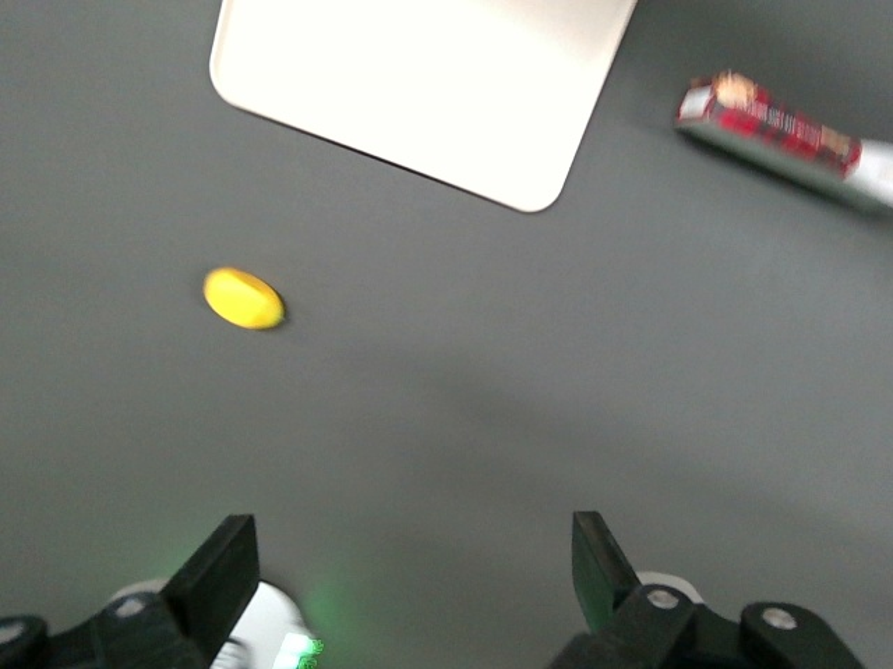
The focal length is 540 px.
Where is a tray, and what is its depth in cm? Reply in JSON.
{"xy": [419, 84], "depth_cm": 54.2}
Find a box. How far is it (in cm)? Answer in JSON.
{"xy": [777, 128], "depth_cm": 51.5}
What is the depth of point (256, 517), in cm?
66.3
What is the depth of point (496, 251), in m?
0.585
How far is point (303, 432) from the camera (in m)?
0.636
